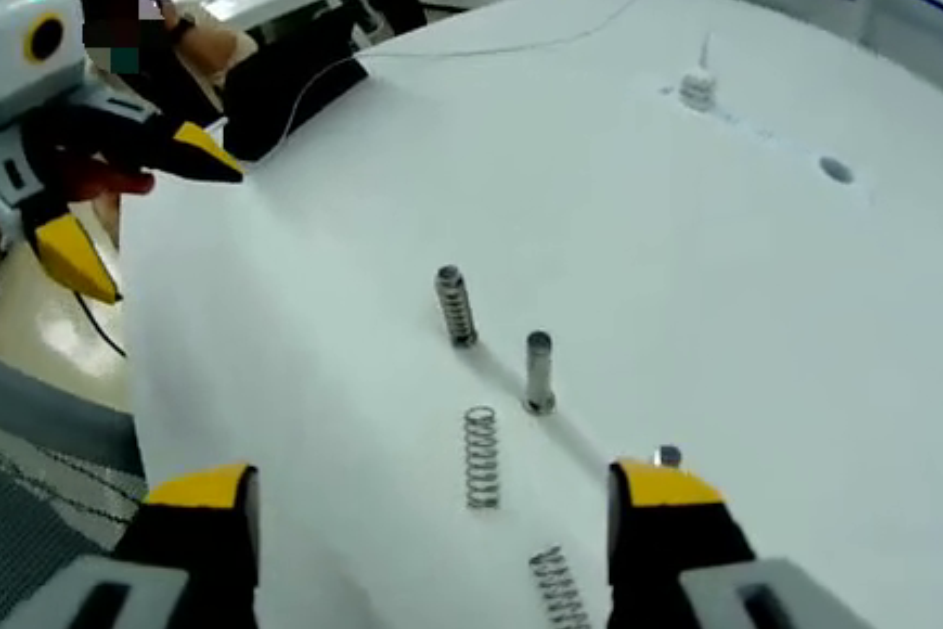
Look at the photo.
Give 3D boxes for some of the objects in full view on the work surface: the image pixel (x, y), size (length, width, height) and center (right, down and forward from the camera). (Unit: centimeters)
- metal bolt: [538, 393]; [1.4, 1.1, 5.8]; [3.3, 3.1, 21.7] cm

